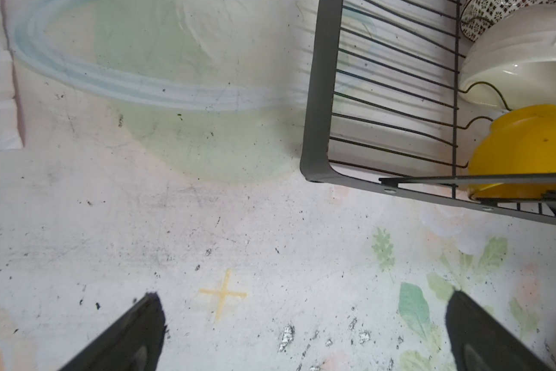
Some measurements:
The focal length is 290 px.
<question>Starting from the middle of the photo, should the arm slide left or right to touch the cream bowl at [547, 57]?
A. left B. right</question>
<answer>B. right</answer>
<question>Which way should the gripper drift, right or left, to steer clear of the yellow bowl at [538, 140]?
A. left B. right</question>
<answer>A. left</answer>
